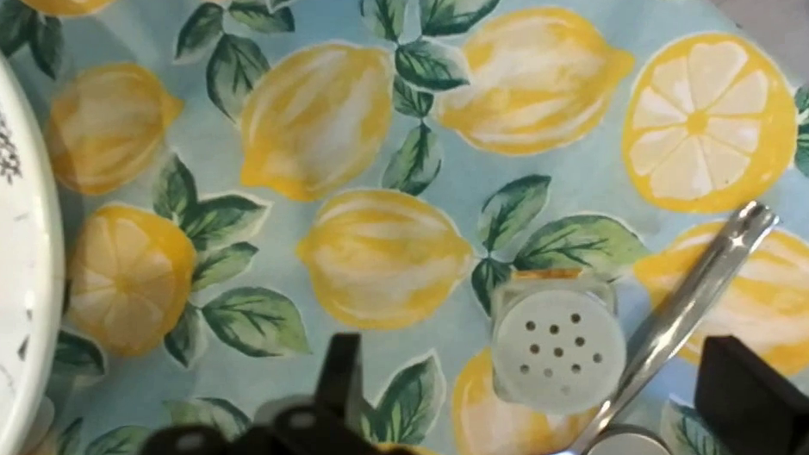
**Question:** Which thirds line would the perforated lid at (560, 348) have to cross the centre of the frame to reach: right or left?
**Answer:** left

**Question:** Is the claim 'the perforated lid at (560, 348) is not on the right side of the photo' correct?
**Answer:** no

